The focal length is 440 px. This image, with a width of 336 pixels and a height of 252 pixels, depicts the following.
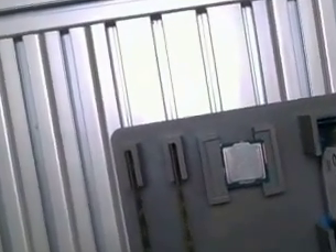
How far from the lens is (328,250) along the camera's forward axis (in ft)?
1.08

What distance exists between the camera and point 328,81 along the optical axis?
14.49 inches

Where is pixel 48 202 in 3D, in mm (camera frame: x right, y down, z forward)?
(-103, 67, 383)

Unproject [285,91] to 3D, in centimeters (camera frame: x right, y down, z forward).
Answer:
(10.1, -2.9, 36.9)

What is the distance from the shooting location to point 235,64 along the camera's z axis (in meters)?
0.37

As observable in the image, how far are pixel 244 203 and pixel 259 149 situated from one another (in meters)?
0.05

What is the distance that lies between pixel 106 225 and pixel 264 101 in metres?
0.17

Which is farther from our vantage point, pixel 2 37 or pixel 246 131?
pixel 2 37

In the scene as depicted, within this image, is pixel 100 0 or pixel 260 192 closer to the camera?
pixel 260 192

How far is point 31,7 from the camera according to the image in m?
0.39

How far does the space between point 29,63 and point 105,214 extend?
144 millimetres

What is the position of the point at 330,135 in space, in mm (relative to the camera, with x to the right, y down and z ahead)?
(122, 7, 315)

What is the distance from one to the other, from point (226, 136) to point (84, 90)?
0.13 m

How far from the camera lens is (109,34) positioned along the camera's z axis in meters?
0.39

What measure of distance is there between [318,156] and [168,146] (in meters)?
0.13

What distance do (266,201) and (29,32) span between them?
0.815 ft

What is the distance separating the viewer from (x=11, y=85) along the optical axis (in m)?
0.39

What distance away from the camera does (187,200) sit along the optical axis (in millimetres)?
364

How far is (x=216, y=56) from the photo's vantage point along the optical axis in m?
0.38

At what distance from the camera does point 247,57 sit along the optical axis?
37.3 cm
